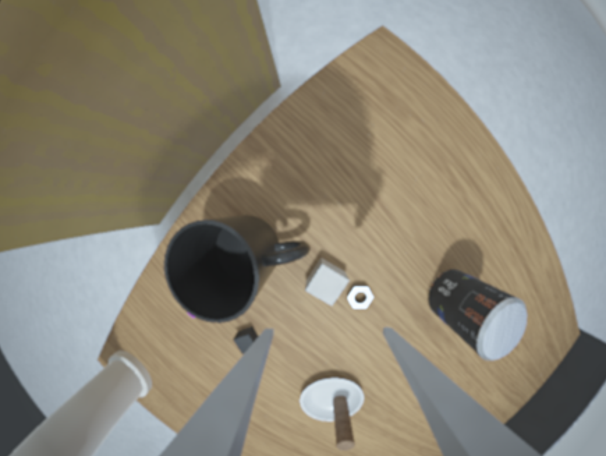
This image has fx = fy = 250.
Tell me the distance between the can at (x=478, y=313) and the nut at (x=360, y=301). approx 13.8 centimetres
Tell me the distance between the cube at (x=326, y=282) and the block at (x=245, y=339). approx 12.3 centimetres
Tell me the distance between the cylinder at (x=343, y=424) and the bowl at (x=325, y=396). approx 6.3 centimetres
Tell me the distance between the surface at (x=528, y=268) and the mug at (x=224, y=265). approx 44.6 centimetres
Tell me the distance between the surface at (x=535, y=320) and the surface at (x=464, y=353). approx 16.8 centimetres
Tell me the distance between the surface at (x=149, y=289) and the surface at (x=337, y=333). approx 26.5 centimetres
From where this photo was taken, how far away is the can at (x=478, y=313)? Around 17.1 centimetres.
